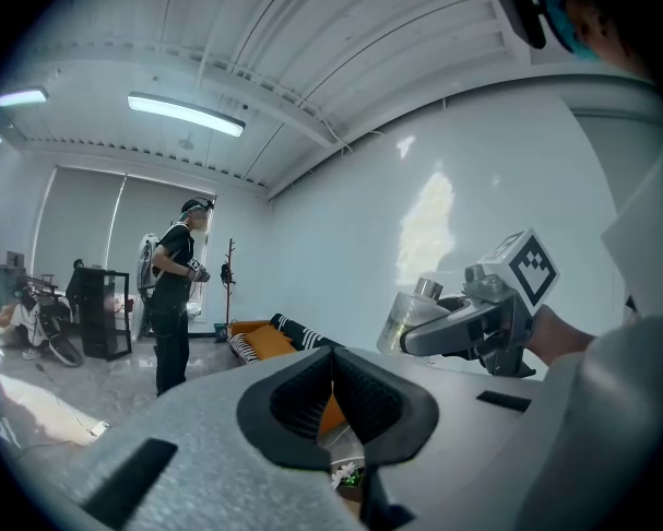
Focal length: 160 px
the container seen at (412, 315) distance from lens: 0.16 meters
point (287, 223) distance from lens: 2.57 meters
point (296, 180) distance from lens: 2.59 meters
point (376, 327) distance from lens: 1.23 meters
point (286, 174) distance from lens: 2.54 meters
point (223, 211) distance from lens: 2.65 meters
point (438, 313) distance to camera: 0.15 meters
